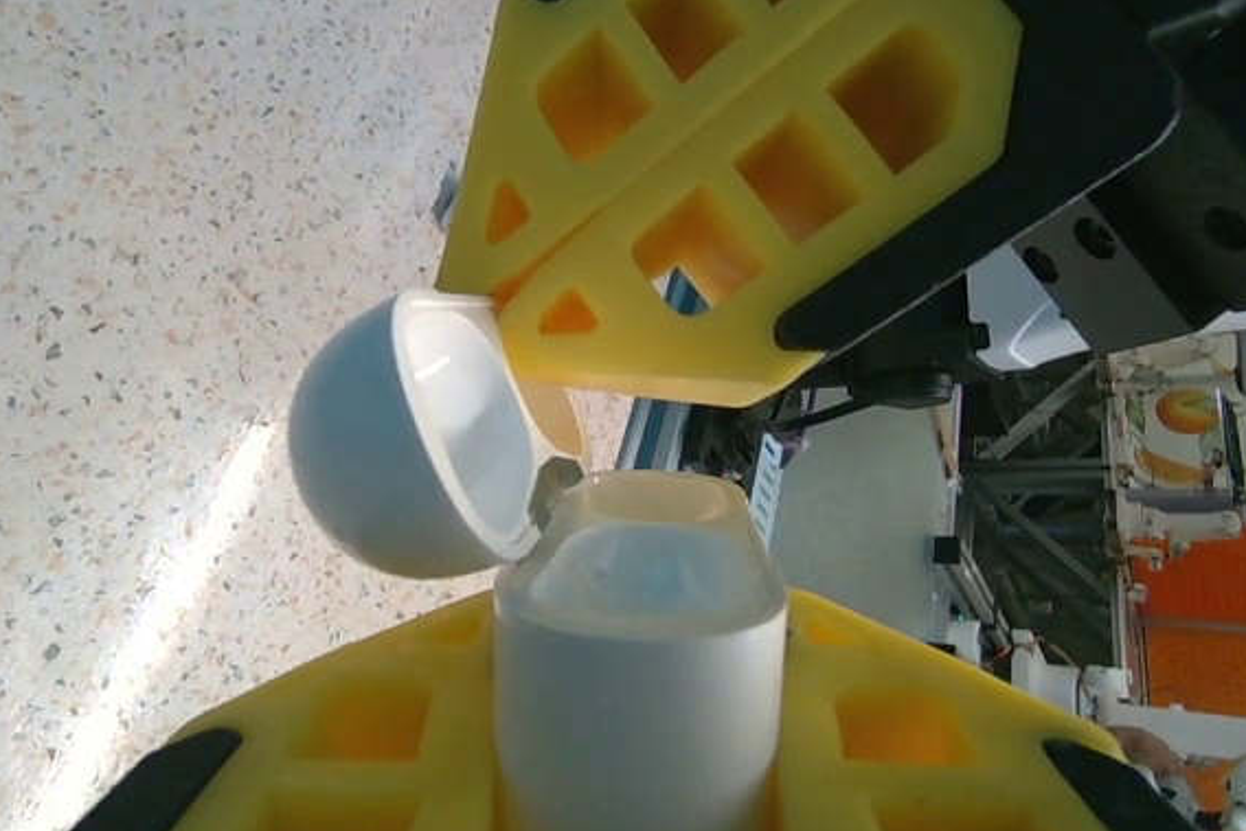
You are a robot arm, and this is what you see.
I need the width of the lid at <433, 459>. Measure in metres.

0.023 m.

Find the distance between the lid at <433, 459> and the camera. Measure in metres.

0.061 m.

